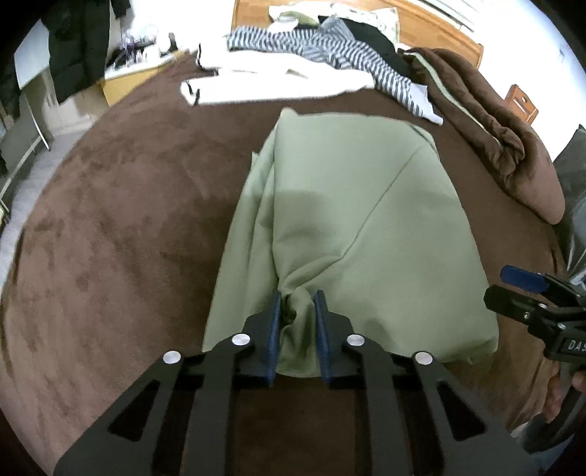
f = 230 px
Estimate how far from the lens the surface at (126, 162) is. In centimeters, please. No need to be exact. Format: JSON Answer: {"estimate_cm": 23}
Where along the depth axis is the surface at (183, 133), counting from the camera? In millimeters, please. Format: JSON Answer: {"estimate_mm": 277}
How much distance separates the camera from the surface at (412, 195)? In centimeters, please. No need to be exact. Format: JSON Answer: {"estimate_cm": 20}
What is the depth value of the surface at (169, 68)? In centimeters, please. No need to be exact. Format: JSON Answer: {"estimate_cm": 42}
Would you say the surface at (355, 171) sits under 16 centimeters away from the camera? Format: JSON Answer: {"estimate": false}
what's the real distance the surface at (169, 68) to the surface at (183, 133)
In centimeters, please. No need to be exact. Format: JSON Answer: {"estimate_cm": 41}
